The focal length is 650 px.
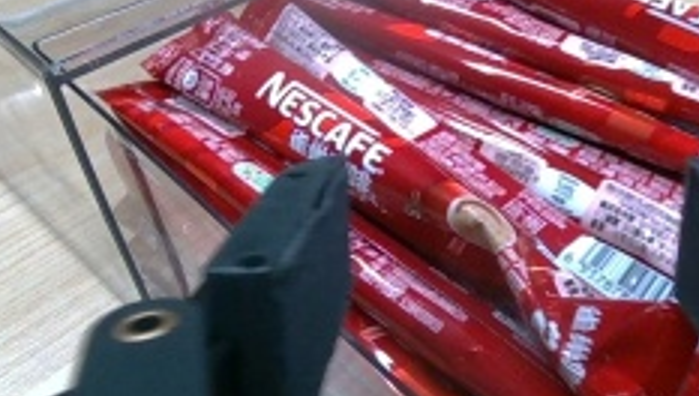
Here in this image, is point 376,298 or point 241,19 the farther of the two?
point 241,19

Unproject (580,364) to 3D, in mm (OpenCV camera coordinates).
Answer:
(40, 29, 109)

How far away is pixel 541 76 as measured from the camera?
15.4 centimetres

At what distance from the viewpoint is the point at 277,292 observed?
71 millimetres

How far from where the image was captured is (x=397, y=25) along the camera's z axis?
0.567 ft

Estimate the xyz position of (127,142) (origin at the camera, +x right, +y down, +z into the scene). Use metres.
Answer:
(-0.050, -0.013, 0.160)

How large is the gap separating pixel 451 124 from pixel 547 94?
0.081 feet

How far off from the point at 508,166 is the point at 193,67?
80mm

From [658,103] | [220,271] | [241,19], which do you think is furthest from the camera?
[241,19]

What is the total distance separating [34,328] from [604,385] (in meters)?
0.189

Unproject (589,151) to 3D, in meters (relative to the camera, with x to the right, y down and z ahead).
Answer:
(0.058, -0.011, 0.151)

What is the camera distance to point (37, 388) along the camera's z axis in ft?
0.710

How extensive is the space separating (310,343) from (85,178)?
10.5 cm

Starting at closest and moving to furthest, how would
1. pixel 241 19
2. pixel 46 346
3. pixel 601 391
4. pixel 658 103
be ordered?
1. pixel 601 391
2. pixel 658 103
3. pixel 241 19
4. pixel 46 346

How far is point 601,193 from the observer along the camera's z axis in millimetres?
142

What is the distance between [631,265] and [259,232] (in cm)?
8.6

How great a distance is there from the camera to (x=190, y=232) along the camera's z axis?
165 mm

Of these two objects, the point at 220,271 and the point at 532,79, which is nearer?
the point at 220,271

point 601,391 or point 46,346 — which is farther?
point 46,346

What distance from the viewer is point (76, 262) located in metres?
0.246

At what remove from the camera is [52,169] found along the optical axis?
18.8cm

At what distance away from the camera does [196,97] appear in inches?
6.42

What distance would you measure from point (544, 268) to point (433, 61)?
68 millimetres
